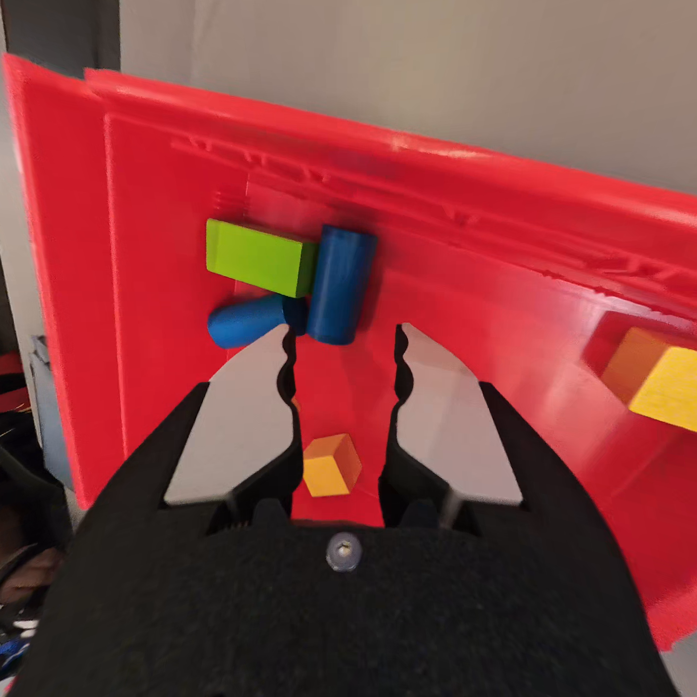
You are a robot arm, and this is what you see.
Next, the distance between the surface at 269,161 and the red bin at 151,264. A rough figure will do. 93 mm
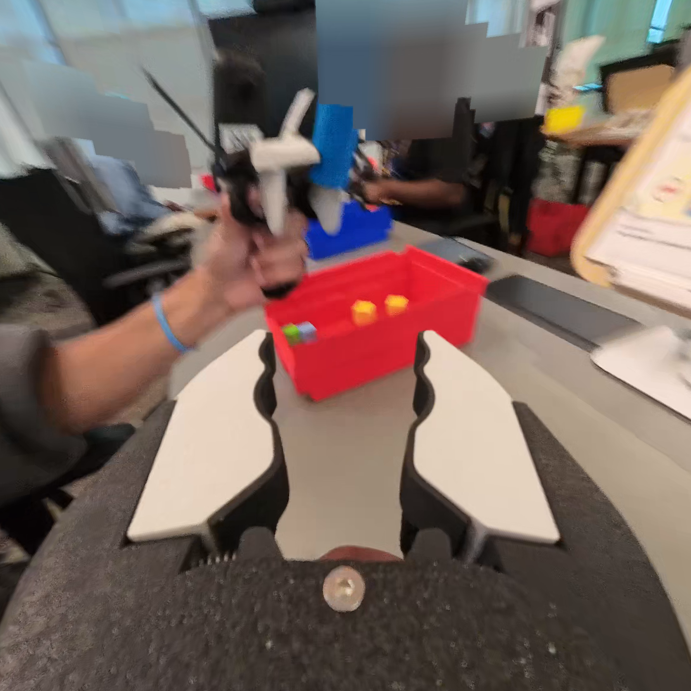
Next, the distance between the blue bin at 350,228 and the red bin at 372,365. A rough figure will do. 667 mm
